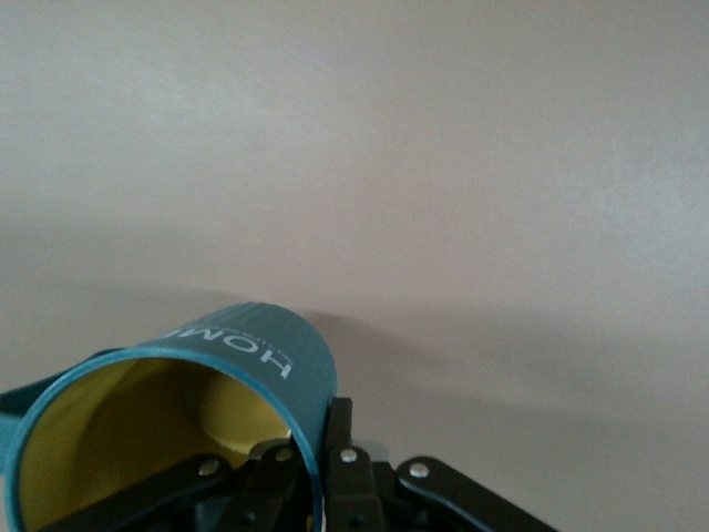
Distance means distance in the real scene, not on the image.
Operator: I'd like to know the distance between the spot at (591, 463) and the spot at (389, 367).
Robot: 0.136 meters
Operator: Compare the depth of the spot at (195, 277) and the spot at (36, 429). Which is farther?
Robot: the spot at (195, 277)
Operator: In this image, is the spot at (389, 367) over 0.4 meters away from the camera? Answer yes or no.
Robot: no
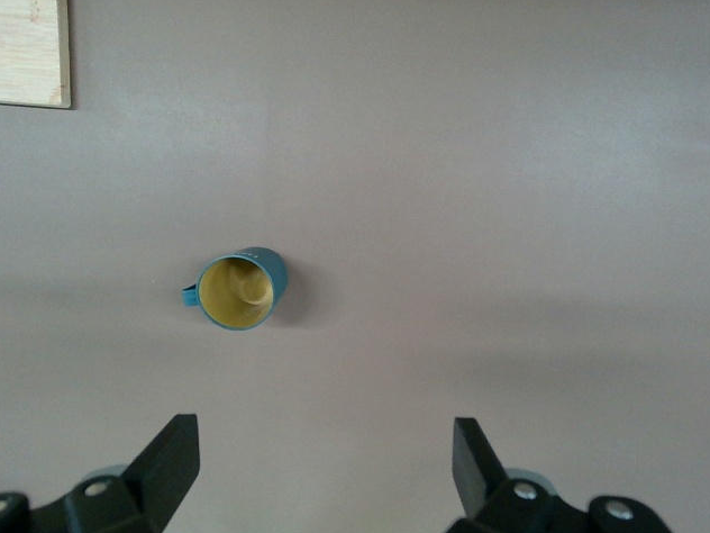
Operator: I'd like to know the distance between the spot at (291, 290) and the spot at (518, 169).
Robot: 0.313 meters
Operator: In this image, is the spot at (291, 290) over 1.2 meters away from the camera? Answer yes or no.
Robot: no
